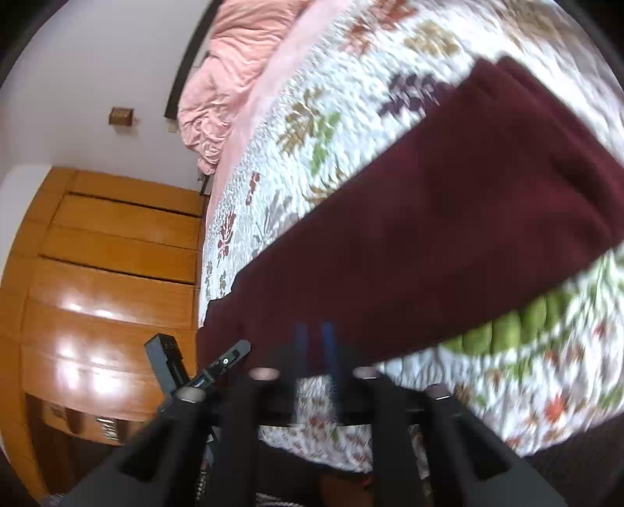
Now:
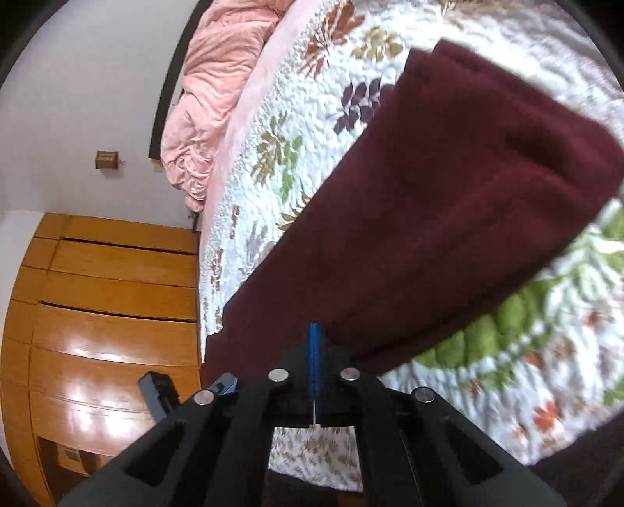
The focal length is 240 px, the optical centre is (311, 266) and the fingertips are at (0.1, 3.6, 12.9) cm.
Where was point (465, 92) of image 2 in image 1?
[523, 112]
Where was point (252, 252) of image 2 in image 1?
[271, 221]
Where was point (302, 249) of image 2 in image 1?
[332, 230]
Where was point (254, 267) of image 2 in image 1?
[272, 237]
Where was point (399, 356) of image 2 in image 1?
[424, 342]
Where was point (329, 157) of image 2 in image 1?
[370, 139]
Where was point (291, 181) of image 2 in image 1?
[324, 155]
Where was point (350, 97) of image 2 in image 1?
[398, 84]
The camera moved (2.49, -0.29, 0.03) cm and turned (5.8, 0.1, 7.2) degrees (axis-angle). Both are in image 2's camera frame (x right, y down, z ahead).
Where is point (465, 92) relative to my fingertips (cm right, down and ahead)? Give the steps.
In image 1: (523, 112)
Lens distortion: too large to triangulate
Estimated depth ≈ 7.3 cm
Right of the camera ≈ 7.2 cm
Down from the camera ≈ -8.2 cm
Offset = (right, down, depth) − fingertips = (7.2, -8.2, 7.3) − (0.1, 3.6, 12.9) = (7.1, -11.8, -5.6) cm
Would closing now pinch that exact spot? no
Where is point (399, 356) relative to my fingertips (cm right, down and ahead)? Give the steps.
In image 1: (424, 342)
Lens distortion: too large to triangulate
Estimated depth ≈ 11.8 cm
Right of the camera ≈ 4.8 cm
Down from the camera ≈ 4.9 cm
Offset = (right, down, depth) − fingertips = (4.8, 4.9, 11.8) − (0.1, 3.6, 12.9) = (4.7, 1.3, -1.1) cm
Would closing now pinch that exact spot? maybe
